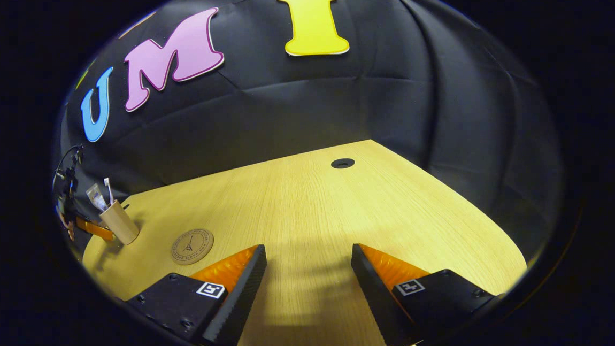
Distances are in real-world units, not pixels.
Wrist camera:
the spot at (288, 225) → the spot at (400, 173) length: 0.225 m
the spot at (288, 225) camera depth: 0.217 m
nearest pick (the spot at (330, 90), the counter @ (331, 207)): the counter @ (331, 207)
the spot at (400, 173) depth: 0.287 m
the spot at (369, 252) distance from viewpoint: 0.123 m
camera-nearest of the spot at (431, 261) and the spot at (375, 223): the spot at (431, 261)
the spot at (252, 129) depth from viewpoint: 0.425 m
